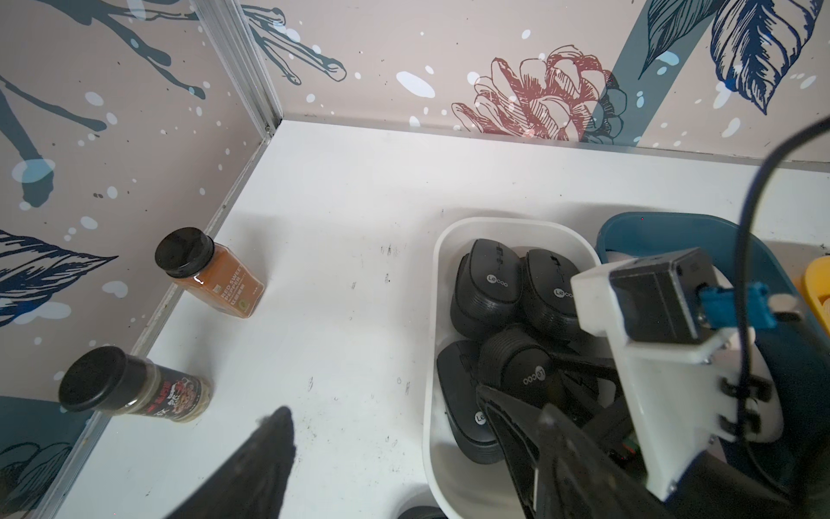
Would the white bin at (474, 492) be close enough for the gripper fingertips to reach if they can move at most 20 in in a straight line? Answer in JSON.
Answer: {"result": true}
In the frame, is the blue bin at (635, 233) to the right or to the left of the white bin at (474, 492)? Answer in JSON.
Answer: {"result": "right"}
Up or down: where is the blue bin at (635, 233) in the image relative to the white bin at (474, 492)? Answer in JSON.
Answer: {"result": "up"}
